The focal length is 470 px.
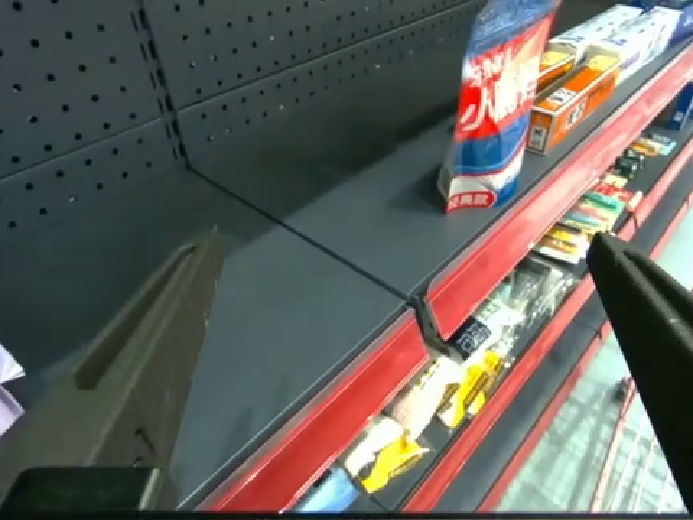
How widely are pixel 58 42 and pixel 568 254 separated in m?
0.902

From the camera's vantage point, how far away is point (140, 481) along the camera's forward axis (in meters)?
0.068

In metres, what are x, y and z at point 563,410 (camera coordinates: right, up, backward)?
(0.595, -0.413, -1.256)

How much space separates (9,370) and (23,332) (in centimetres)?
10.8

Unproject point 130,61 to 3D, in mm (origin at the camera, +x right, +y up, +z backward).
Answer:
(-200, 185, -458)

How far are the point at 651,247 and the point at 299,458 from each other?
60.77 inches

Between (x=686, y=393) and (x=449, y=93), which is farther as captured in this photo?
(x=449, y=93)

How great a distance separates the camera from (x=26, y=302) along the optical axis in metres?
0.377

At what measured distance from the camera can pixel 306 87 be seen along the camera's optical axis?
61.0cm

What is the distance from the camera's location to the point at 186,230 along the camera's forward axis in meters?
0.430

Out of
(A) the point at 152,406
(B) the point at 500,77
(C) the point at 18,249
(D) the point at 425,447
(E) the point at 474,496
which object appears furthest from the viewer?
(E) the point at 474,496

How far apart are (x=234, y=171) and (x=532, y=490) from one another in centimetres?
105.8

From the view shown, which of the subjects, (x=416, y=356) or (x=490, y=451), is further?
(x=490, y=451)

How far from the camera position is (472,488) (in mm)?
1015

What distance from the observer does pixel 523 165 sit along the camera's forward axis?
46.9 centimetres

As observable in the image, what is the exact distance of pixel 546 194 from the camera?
44.7 centimetres

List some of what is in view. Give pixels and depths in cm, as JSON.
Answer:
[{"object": "grey shelf", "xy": [302, 312], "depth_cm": 34.3}]

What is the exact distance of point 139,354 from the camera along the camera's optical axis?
0.090 meters
